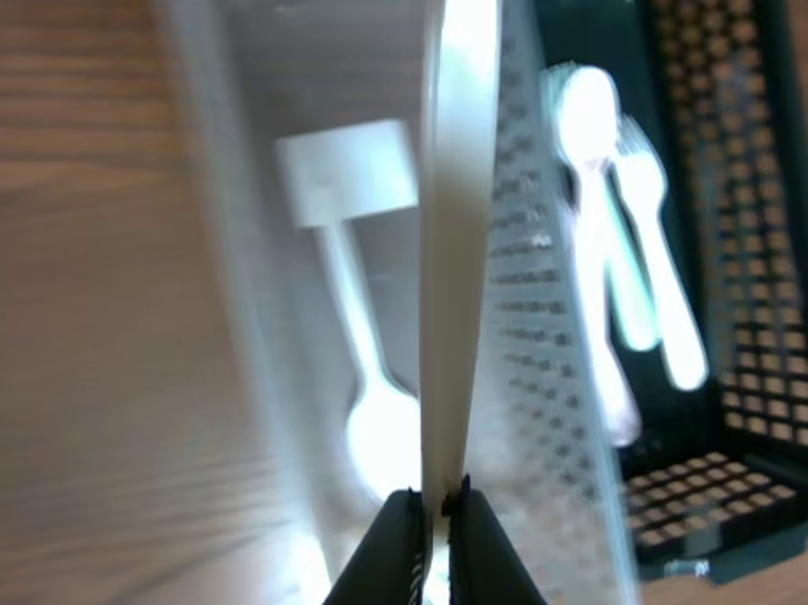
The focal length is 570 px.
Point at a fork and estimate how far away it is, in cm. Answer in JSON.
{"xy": [641, 176], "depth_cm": 31.3}
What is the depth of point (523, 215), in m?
0.244
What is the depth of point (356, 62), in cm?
28.8
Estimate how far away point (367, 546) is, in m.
0.071
